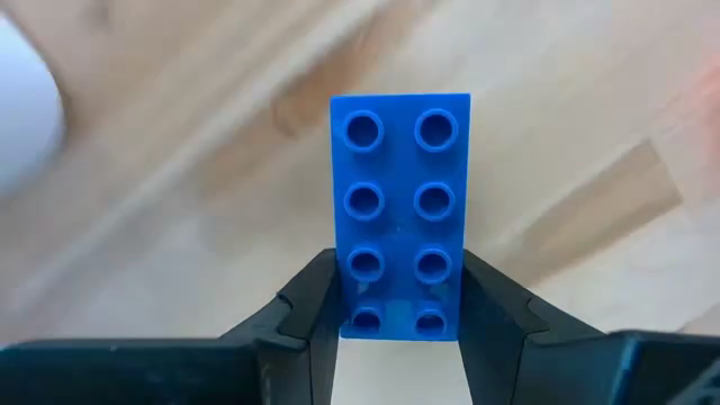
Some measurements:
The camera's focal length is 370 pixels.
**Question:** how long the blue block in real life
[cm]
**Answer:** 5.9

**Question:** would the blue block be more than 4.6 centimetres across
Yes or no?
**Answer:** no

